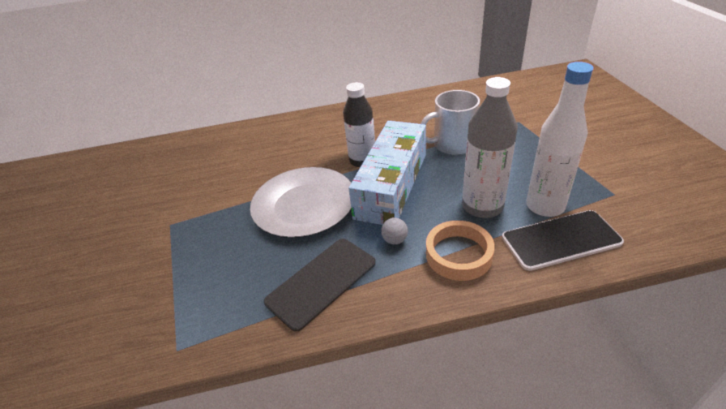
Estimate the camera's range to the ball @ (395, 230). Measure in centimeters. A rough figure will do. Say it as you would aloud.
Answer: Sixty-four centimetres.
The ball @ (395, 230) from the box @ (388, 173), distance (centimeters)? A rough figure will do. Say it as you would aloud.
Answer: Ten centimetres.
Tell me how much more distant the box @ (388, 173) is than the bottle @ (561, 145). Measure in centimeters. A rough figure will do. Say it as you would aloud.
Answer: Nine centimetres.
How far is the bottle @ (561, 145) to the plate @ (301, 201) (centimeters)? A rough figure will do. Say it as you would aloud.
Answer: Forty-two centimetres.
